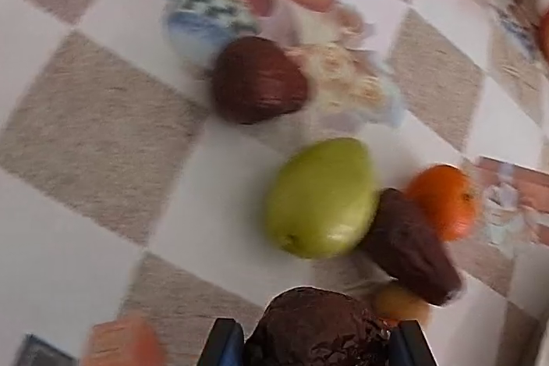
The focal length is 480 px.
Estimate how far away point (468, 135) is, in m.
0.26
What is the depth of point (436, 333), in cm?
22.7
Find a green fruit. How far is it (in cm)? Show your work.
Position in the image: (322, 200)
Edges: (264, 215), (377, 186)
Size in the image = √((377 - 264)² + (215 - 186)²) = 117 px
Real size ≈ 4.3 cm
Distance from the camera = focal length · real size / size in the image = 480 · 4.3 / 117 = 17.6 cm
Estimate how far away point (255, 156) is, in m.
0.19
